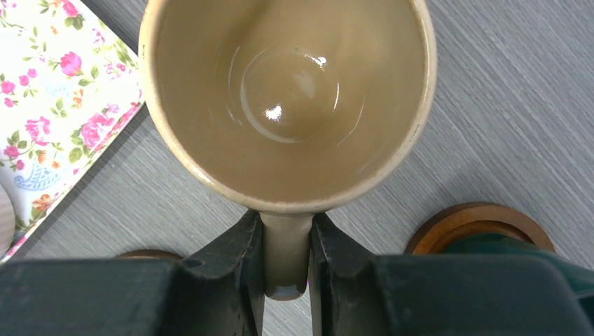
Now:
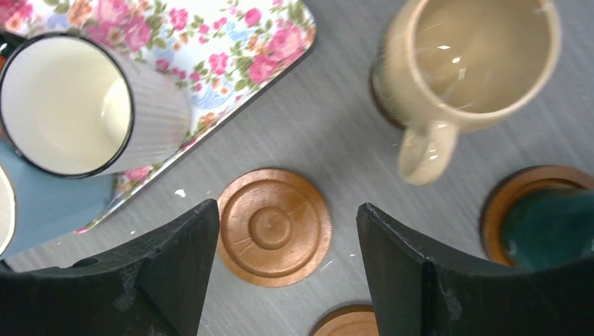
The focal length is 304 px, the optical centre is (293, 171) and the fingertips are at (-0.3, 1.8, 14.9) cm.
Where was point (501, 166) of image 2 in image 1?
[418, 210]
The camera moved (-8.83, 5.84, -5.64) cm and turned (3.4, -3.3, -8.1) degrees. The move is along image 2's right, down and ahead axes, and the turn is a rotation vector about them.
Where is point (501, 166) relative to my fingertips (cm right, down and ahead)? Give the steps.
Same point in image 1: (418, 210)
Lens distortion: small
Corrected for the turn = (418, 210) rotated by (-3.4, 3.3, 8.1) degrees = (432, 249)
Shift in y = 249 - 166 = 83 px
Pixels from centre = 249 - 171 = 78 px
Depth = (focal length * move down - pixels from centre * move ahead) / shift = (304 * 5.84 - 78 * (-5.64)) / 83 = (1775.36 - (-439.92)) / 83 = 2215.28 / 83 = 26.7 cm
Right of the camera: about 18.5 cm
Down from the camera: about -0.4 cm
From the fingertips = (right, down, depth) - fingertips = (18.5, -0.4, 26.7) - (-0.3, 1.8, 14.9) = (18.8, -2.2, 11.8) cm
Between the fingers? no
